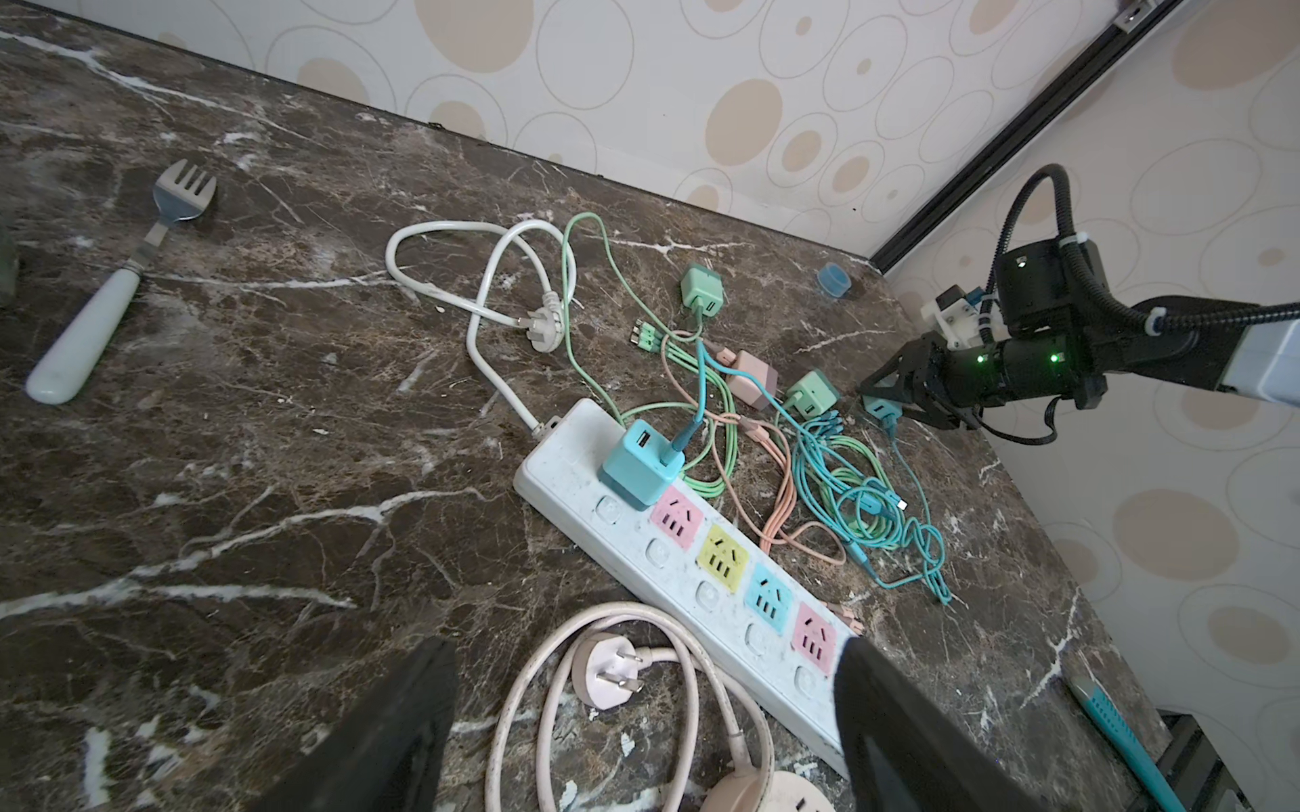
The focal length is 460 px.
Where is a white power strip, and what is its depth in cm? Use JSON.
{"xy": [674, 551], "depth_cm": 30.1}
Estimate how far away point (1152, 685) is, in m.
0.580
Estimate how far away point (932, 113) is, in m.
0.651
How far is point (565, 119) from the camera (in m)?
0.522
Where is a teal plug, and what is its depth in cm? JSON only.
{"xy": [643, 463], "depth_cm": 27.0}
